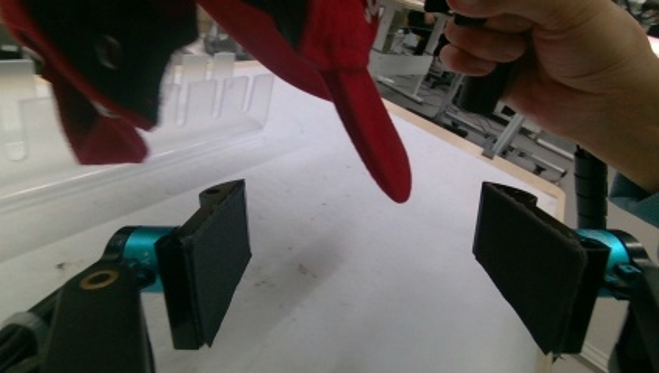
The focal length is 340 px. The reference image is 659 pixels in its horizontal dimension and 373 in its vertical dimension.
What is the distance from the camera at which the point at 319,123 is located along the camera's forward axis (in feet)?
1.52

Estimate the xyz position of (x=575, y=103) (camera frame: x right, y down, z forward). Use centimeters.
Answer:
(13.7, -4.7, 18.7)

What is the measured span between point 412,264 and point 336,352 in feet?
0.36

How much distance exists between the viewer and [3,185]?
8.79 inches

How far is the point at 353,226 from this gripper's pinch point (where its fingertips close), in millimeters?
192

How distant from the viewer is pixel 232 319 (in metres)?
0.20

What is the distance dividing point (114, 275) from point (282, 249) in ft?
0.65

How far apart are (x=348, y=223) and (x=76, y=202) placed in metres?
0.21

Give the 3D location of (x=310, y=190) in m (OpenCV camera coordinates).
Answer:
(-0.019, 0.004, 0.329)

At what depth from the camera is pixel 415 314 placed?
241mm

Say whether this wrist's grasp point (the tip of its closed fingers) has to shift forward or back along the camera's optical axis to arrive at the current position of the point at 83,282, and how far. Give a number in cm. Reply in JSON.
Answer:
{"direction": "back", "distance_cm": 5.4}

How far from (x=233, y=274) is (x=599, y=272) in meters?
0.09

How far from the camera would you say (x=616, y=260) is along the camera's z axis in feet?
0.24

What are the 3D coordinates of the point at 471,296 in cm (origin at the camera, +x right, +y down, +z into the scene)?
(11.5, 8.9, 27.2)

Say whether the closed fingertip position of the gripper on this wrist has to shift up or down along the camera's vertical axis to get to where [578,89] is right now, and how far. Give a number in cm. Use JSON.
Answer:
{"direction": "up", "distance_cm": 6.1}

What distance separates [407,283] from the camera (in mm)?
264

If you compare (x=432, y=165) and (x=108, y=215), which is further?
(x=432, y=165)

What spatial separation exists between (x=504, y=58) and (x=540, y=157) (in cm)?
244.0

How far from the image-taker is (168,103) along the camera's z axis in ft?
0.92

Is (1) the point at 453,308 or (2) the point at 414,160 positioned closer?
(1) the point at 453,308

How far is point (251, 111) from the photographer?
0.37 meters

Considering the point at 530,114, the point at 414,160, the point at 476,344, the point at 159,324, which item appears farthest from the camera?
the point at 414,160

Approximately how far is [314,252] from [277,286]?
0.05 metres

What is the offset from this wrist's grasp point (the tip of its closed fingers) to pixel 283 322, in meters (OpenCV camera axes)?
(-0.038, 0.077, 0.095)

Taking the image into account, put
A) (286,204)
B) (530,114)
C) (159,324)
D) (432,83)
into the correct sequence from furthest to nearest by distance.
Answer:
(432,83), (286,204), (530,114), (159,324)

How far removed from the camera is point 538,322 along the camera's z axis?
0.08 meters
